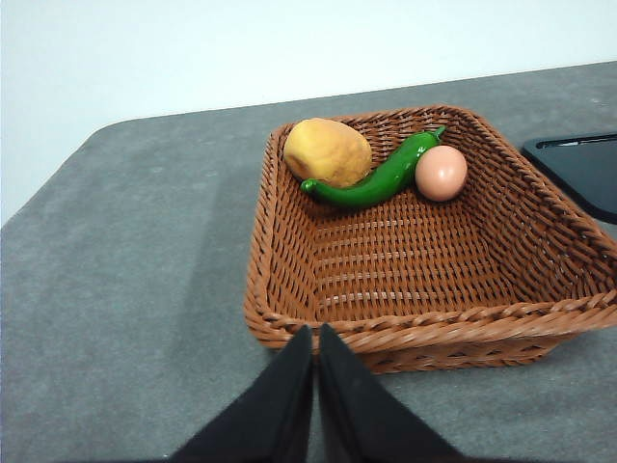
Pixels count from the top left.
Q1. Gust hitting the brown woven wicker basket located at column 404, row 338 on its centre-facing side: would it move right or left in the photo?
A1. right

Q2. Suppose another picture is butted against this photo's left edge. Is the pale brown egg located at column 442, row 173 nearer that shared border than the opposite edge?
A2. no

